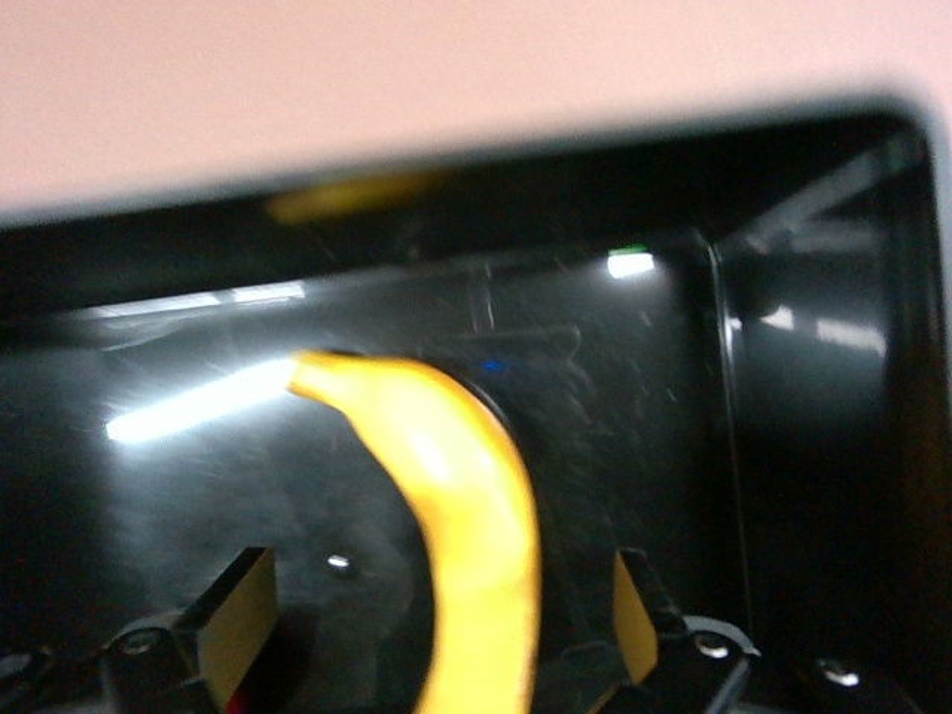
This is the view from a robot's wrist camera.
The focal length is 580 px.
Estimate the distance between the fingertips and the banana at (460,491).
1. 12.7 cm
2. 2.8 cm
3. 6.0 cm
2.
